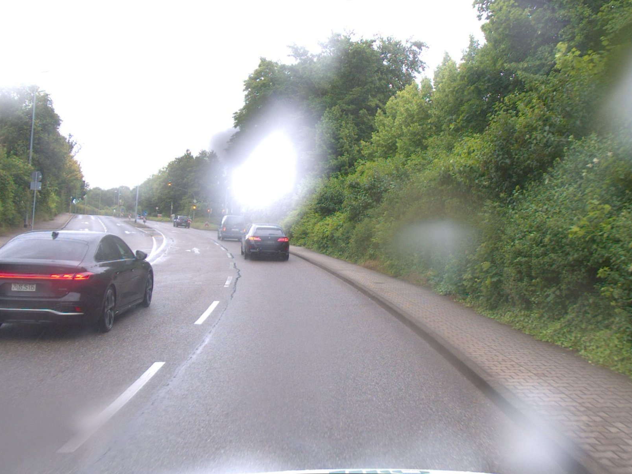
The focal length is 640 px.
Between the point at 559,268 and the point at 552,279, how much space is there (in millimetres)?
765

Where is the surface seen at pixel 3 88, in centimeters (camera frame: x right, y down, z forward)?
(-2131, -968, 4459)

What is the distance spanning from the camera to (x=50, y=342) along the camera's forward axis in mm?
8360

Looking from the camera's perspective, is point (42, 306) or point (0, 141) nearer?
point (42, 306)

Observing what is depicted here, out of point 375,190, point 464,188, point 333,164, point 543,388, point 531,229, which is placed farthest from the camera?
point 333,164

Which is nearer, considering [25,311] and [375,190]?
[25,311]

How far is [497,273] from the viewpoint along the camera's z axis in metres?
11.3

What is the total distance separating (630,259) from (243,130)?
56986 millimetres

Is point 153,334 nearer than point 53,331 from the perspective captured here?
No

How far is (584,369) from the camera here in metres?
6.65

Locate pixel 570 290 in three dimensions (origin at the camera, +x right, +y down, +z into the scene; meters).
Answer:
(3.92, 0.78, 9.67)

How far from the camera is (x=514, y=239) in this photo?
34.2ft

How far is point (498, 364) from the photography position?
274 inches

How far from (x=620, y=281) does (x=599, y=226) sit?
79 centimetres

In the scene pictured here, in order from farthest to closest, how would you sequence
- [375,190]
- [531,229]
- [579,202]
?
[375,190], [531,229], [579,202]

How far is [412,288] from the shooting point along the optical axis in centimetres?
1583

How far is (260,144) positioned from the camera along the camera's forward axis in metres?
56.7

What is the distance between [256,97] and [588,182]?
5374 centimetres

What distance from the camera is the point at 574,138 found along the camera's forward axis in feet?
32.3

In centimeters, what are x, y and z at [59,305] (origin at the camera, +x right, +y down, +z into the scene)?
(-313, 80, 797)

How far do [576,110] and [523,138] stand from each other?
98cm

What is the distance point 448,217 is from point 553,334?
780 cm

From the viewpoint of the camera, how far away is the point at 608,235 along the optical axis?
24.7 feet
